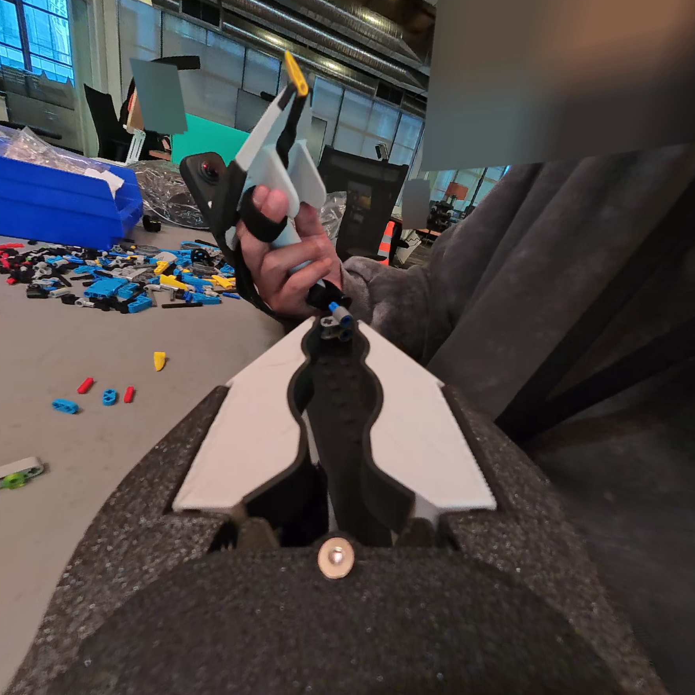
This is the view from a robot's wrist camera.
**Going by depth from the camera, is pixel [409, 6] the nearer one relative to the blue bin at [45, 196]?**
no

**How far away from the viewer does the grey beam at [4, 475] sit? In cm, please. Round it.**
Roughly 16 centimeters from the viewpoint.

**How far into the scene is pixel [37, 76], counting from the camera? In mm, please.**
I'd estimate 4377 millimeters.

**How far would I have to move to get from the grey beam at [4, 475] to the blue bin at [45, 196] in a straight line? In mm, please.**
438 millimeters

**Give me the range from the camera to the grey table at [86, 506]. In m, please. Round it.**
The camera is 0.16 meters from the grey table at [86, 506].

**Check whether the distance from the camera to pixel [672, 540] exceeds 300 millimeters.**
no

